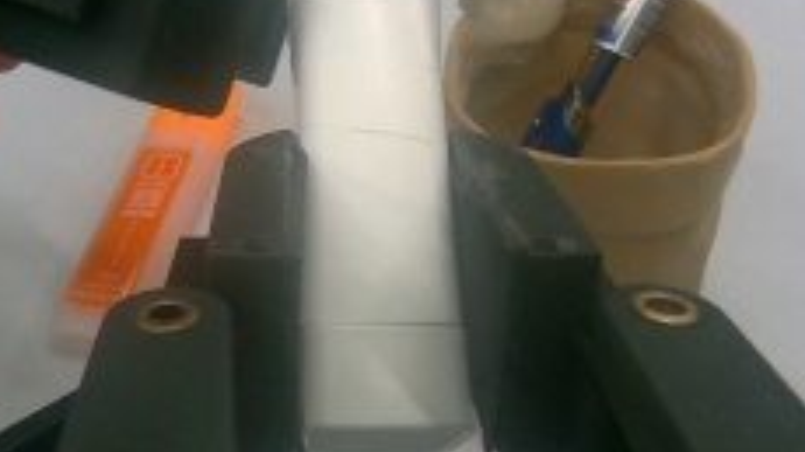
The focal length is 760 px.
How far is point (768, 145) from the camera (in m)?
0.257
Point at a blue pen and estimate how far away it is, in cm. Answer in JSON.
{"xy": [558, 131], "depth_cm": 18.6}
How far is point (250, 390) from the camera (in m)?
0.068
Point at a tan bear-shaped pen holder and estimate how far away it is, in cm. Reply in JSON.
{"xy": [645, 180], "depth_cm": 14.7}
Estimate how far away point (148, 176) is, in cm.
24.3
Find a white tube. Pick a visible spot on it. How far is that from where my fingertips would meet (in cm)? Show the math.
Where the fingertips would meet: at (377, 247), depth ≈ 11.2 cm
White tube: at (386, 404), depth ≈ 7.6 cm
Forward = object depth − fingertip depth = 7.6 − 11.2 = -3.6 cm
Right of the fingertips ≈ -0.2 cm
Down from the fingertips ≈ 1.4 cm
Straight-line distance = √(forward² + right² + down²) = √((-3.6)² + (-0.2)² + 1.4²) = 3.9 cm
